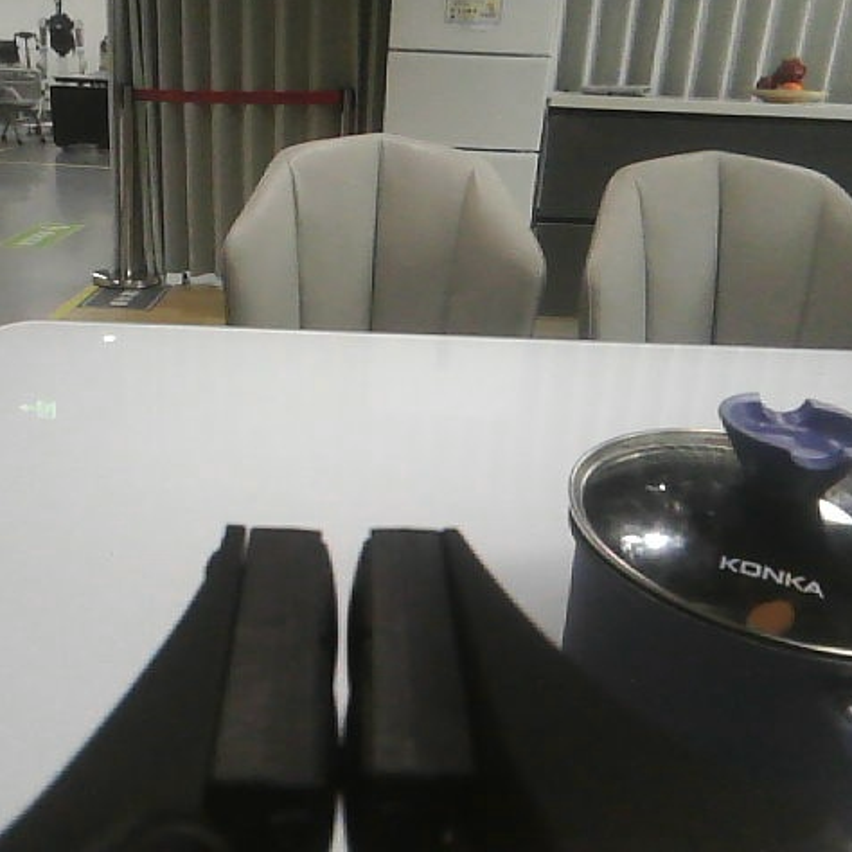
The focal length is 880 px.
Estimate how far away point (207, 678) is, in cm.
8.3
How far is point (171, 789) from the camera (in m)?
0.068
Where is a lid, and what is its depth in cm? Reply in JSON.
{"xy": [777, 547], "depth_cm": 33.9}
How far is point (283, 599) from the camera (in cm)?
9.7
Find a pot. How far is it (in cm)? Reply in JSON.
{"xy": [745, 601], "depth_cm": 32.0}
